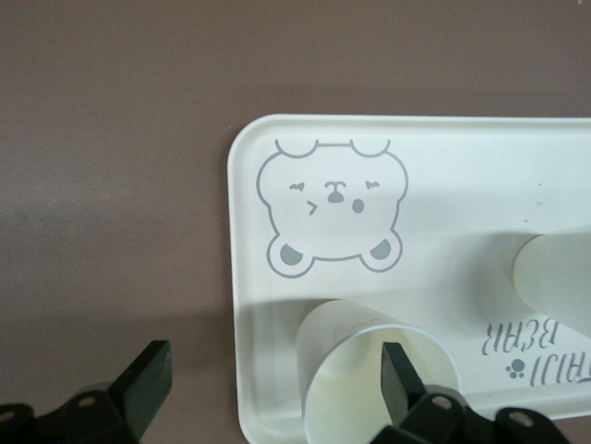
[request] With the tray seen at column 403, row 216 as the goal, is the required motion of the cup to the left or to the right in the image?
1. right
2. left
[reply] 2
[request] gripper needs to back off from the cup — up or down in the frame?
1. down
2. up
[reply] 1
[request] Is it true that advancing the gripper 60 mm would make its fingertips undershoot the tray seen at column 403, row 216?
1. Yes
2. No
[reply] 1
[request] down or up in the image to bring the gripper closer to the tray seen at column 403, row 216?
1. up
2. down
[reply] 1
